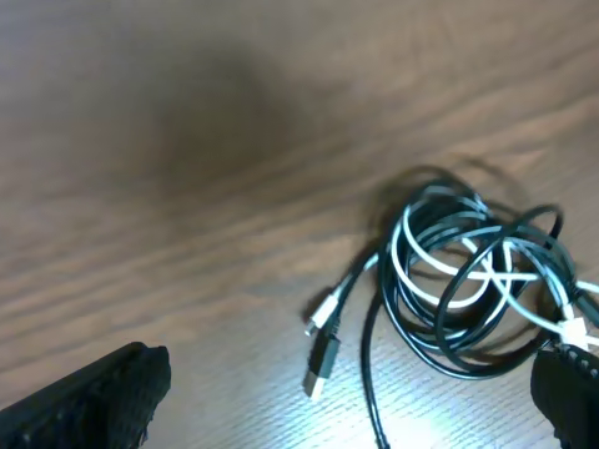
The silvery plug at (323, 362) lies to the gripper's left.
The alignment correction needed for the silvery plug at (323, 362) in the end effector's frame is 1.5 centimeters to the left and 8.5 centimeters down.
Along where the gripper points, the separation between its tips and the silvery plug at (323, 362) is 8.7 centimeters.
